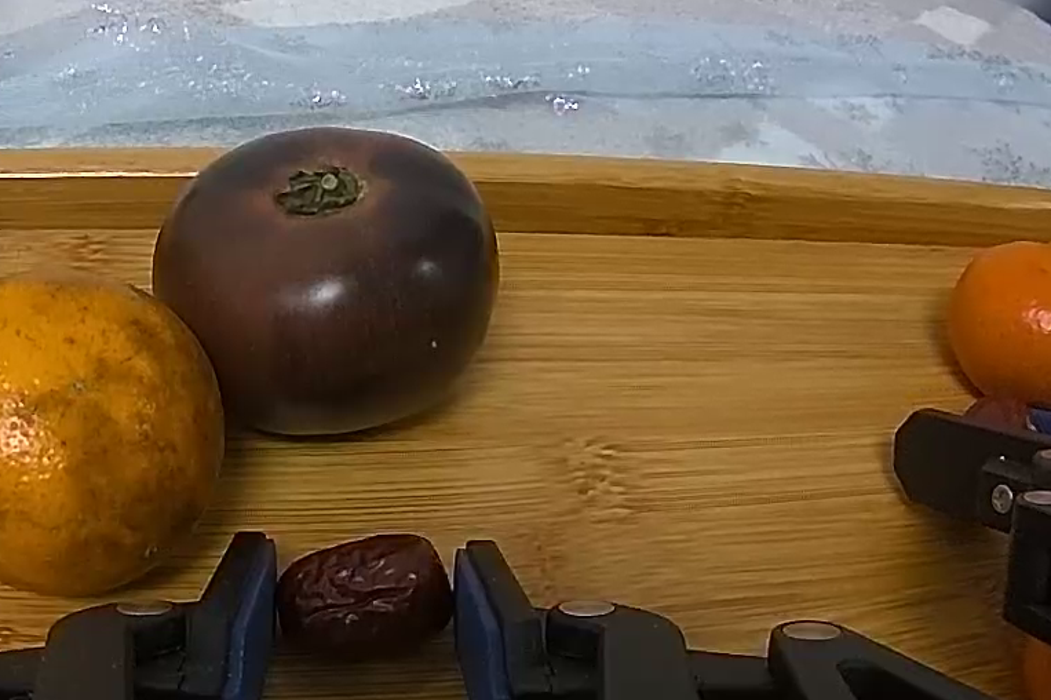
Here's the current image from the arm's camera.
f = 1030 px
Q: What sign is the dried red date's horizontal offset from centre if rightward counts as positive, positive or negative?
A: negative
Q: To tow the dark purple round fruit at (329, 281) further from the centre of the photo, which side of it should the rope be tied to, right or left?
A: left
